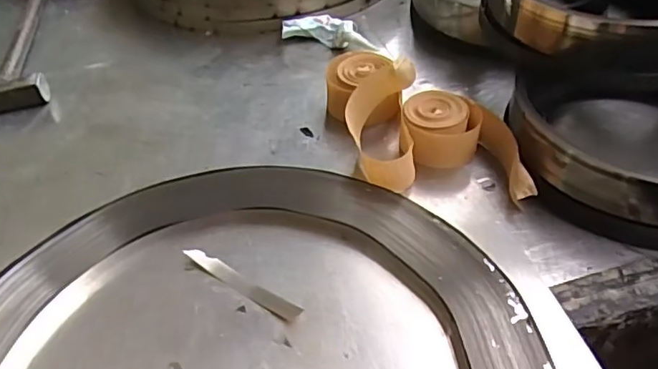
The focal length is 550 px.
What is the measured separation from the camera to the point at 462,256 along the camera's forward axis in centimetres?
31.6

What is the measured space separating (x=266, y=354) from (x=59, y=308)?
12.3cm

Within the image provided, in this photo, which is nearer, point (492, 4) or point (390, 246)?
point (390, 246)

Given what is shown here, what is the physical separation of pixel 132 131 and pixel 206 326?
0.629 feet

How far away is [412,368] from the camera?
280 millimetres

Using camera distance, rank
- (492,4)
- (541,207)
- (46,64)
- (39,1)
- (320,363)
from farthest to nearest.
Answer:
(39,1) > (46,64) > (492,4) > (541,207) > (320,363)

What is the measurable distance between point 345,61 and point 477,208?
0.493ft

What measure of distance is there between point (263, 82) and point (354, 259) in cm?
20.7

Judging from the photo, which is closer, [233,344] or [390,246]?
[233,344]

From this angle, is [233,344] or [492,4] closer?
[233,344]

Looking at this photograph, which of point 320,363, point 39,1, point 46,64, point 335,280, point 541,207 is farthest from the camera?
point 39,1

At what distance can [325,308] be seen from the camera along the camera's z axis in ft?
1.004

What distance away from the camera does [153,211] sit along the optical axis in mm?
354

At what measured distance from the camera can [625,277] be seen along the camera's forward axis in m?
0.316

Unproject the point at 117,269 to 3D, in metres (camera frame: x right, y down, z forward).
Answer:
(-0.126, 0.051, 0.326)

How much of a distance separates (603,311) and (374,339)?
5.08 inches

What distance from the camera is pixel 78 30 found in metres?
0.560

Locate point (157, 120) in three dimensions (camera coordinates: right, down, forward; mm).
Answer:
(-136, -51, 436)

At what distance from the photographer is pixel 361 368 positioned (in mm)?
280

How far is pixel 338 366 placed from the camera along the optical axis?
0.282 meters

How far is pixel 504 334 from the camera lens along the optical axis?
0.281 metres

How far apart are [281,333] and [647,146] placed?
0.302 meters

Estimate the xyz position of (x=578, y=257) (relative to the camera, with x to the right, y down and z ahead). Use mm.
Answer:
(149, 44, 327)
